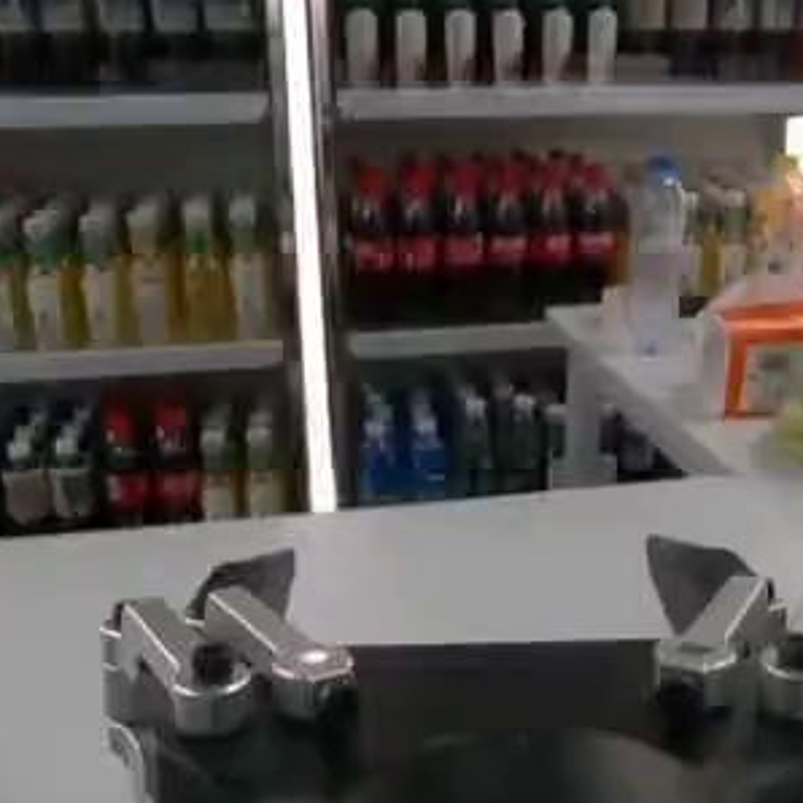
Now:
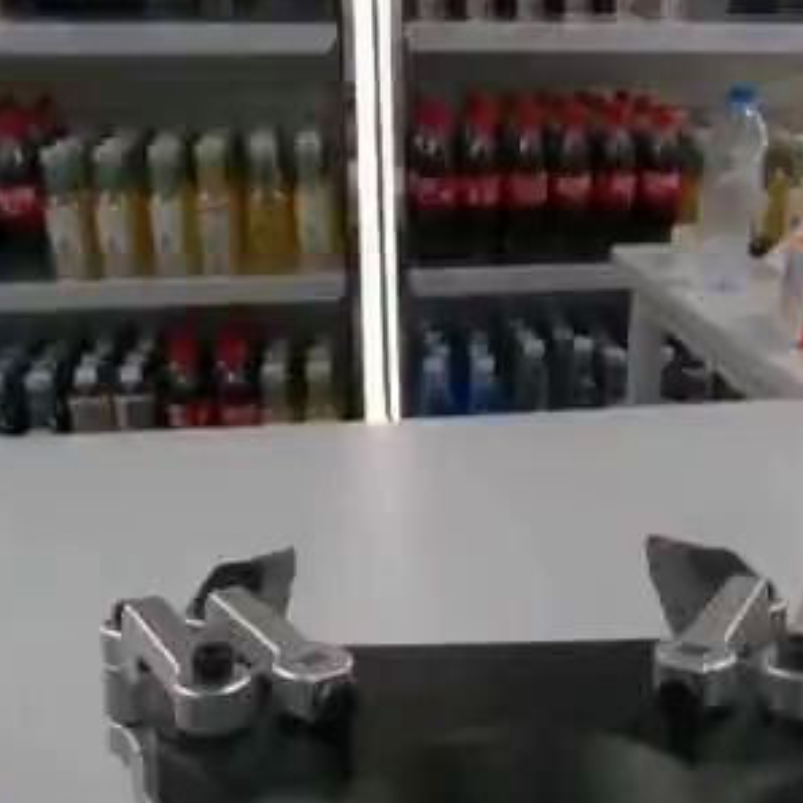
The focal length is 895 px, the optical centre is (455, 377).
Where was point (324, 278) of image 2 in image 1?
[262, 345]
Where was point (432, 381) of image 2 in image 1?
[374, 444]
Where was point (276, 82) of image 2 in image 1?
[210, 150]
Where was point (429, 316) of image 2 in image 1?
[370, 378]
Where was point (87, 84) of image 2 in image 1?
[20, 152]
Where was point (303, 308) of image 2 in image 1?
[241, 375]
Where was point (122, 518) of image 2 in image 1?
[20, 639]
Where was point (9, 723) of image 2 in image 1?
out of view
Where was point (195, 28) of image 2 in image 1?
[124, 101]
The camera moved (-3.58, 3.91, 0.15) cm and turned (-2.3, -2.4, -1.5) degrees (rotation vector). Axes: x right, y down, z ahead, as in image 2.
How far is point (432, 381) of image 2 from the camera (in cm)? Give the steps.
In image 1: (374, 444)
Lens distortion: small
Corrected for the turn = (374, 444) rotated by (2.3, 2.4, 1.5) degrees = (411, 406)
Disparity in y = 406 - 381 = 25 px
Pixels from centre = 406 - 377 = 29 px
Depth = (focal length · move down - pixels from centre · move ahead) / disparity = (895 · 3.91 - 29 · 0.15) / 25 = (3499.45 - 4.35) / 25 = 3495.1 / 25 = 139.8 cm
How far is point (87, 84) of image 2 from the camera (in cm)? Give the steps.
In image 1: (20, 152)
Lens distortion: small
Corrected for the turn = (20, 152) rotated by (2.3, 2.4, 1.5) degrees = (67, 107)
Disparity in y = 107 - 84 = 23 px
Pixels from centre = 107 - 377 = -270 px
Depth = (focal length · move down - pixels from centre · move ahead) / disparity = (895 · 3.91 - (-270) · 0.15) / 23 = (3499.45 - (-40.5)) / 23 = 3539.95 / 23 = 153.9 cm
